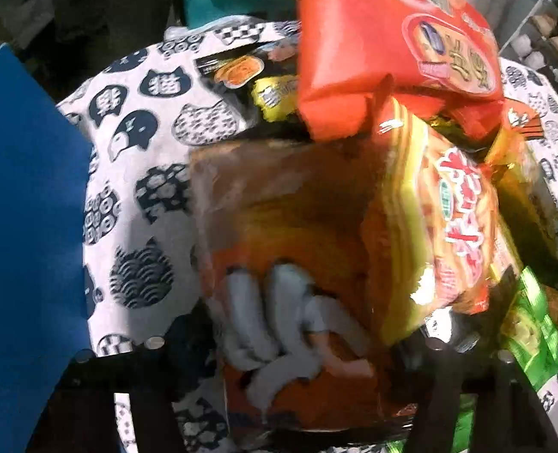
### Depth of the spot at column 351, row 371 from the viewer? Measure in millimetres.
73 mm

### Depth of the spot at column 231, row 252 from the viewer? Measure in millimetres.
89 mm

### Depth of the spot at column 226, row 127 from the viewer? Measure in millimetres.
156 mm

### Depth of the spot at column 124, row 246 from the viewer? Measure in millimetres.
127 mm

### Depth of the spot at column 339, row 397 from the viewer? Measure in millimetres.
70 mm

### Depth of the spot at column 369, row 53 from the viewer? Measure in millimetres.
64 mm

